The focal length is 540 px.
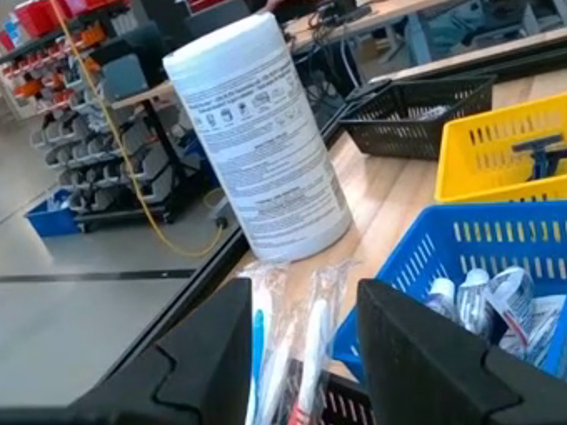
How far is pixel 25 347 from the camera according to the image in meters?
2.379

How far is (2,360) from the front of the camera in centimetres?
234.4

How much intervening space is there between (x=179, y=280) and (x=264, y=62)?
81.78 inches

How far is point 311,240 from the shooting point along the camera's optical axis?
50.2 cm

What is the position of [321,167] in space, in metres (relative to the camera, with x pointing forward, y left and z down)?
(0.493, -0.033, -0.041)

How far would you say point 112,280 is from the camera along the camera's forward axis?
8.798 feet

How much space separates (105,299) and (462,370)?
103.49 inches

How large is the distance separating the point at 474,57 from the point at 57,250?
10.308 feet

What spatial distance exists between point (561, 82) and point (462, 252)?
0.370m

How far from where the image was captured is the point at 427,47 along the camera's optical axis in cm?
206.2

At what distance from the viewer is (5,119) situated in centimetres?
483.2

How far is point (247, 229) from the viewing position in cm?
51.9

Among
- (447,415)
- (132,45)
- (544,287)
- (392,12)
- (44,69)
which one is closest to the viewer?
(447,415)

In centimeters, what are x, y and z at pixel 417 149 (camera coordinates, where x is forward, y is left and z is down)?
(58.7, -14.3, -6.8)

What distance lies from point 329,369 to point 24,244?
153.81 inches

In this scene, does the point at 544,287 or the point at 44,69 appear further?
the point at 44,69

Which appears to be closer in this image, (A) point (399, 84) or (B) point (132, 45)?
(A) point (399, 84)

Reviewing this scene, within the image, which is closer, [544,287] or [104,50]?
[544,287]

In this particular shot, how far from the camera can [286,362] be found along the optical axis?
28.4 cm

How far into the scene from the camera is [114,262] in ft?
9.455

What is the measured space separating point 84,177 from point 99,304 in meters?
1.140

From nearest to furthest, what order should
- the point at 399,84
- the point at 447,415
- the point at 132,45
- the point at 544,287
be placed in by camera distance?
the point at 447,415
the point at 544,287
the point at 399,84
the point at 132,45

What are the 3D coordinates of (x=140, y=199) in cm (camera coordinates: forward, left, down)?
(302.8, 81.2, -7.6)
